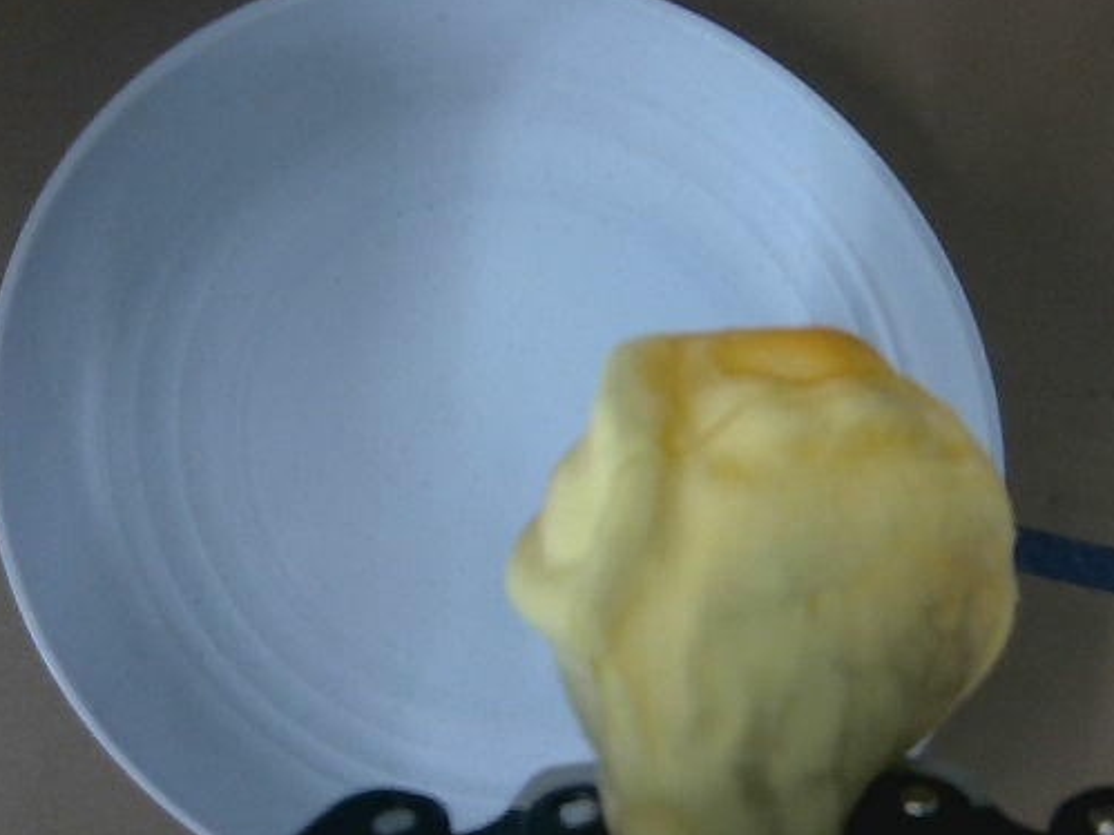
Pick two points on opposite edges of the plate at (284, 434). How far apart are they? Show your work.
Physical size ≈ 19.6 cm
Edges: (43, 660), (815, 94)
Size in the image = sqrt((815 - 43)^2 + (660 - 94)^2) = 957 px
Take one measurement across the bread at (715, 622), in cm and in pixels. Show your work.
Physical size ≈ 6.2 cm
Edges: (599, 772), (905, 379)
Size in the image = sqrt((905 - 599)^2 + (772 - 379)^2) = 498 px
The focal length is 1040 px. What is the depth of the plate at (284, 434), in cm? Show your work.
Distance from the camera = focal length * physical size / size in the image = 1040 * 19.6 / 957 = 21.3 cm
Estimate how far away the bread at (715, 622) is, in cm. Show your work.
Distance from the camera = focal length * physical size / size in the image = 1040 * 6.2 / 498 = 12.9 cm
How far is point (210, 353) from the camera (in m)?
0.225
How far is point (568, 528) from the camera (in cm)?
13.1
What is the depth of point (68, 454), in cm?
21.8
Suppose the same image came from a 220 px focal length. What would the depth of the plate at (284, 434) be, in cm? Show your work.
Distance from the camera = focal length * physical size / size in the image = 220 * 19.6 / 957 = 4.5 cm
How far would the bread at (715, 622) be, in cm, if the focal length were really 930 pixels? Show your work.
Distance from the camera = focal length * physical size / size in the image = 930 * 6.2 / 498 = 11.6 cm
